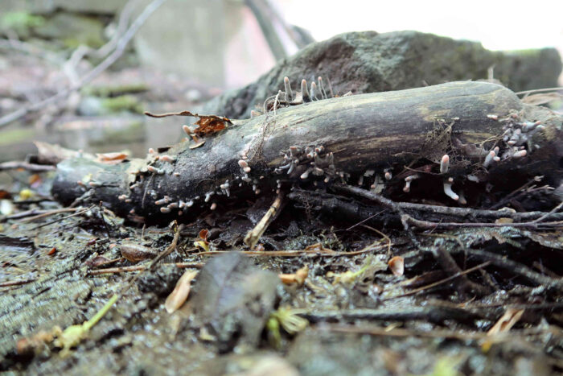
[request] How far does the camera sit from the thin branch at (440, 281)? Roughly is fine. Use a full sentence.
[reply] In camera coordinates, the thin branch at (440, 281) has a depth of 22 cm.
[request] Of the dead twig at (440, 332) and the decaying wood log at (338, 150), which lies nearer to the camera? Use a full sentence.
[reply] In the comparison between the dead twig at (440, 332) and the decaying wood log at (338, 150), the closer to the camera is the dead twig.
[request] The dry brown leaf at (202, 122), length end to end? Roughly is fine. Use a full sentence.
[reply] From one end to the other, the dry brown leaf at (202, 122) is roughly 7 cm.
